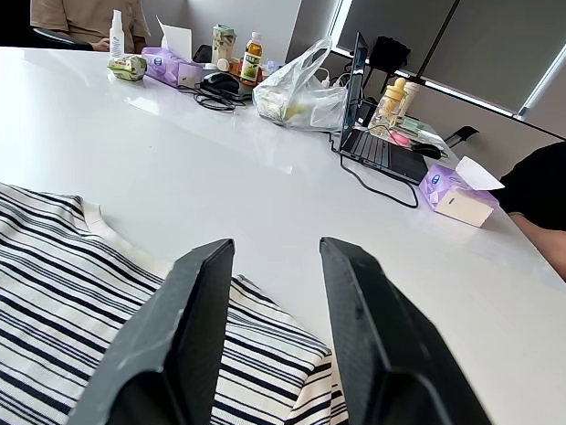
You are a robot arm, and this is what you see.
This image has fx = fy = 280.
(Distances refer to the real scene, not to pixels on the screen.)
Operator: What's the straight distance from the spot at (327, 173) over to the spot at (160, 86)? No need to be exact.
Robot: 456 mm
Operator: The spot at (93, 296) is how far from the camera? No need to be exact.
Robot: 184 mm
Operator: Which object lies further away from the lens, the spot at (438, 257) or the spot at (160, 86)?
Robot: The spot at (160, 86)
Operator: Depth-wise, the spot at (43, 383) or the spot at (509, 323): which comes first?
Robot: The spot at (43, 383)
